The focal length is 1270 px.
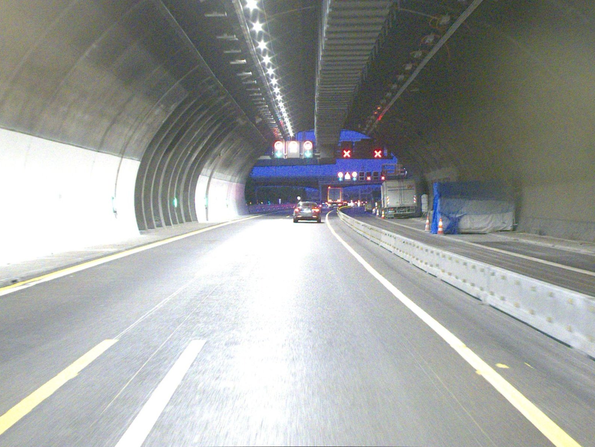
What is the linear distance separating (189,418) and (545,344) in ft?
18.3

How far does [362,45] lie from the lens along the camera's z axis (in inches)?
1599

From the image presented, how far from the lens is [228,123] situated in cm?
7052

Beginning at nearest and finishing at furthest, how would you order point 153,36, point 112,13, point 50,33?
point 50,33 < point 112,13 < point 153,36

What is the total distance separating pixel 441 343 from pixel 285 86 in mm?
55333

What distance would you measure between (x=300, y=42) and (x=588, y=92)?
14908 millimetres

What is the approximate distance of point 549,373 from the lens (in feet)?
37.0

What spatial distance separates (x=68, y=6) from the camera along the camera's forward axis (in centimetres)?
2553

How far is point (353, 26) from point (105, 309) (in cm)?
2015

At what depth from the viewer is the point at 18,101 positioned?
27.2 meters

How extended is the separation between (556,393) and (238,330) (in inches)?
213

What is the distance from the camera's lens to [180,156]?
2392 inches

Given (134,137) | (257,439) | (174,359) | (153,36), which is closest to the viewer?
(257,439)

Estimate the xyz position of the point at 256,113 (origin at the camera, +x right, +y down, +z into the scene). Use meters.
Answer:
(-2.36, -6.28, 73.49)

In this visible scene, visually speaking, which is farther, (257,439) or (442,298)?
(442,298)

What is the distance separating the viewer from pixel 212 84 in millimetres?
54135

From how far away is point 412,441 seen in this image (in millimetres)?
8203

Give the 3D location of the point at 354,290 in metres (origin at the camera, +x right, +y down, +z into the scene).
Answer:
(0.96, 1.12, 21.34)

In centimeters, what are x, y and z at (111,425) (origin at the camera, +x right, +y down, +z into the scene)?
(-125, 135, 861)

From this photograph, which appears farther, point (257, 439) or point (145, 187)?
point (145, 187)

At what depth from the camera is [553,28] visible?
3733cm

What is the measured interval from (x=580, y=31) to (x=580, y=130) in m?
10.1

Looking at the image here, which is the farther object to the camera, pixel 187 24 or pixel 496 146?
pixel 496 146
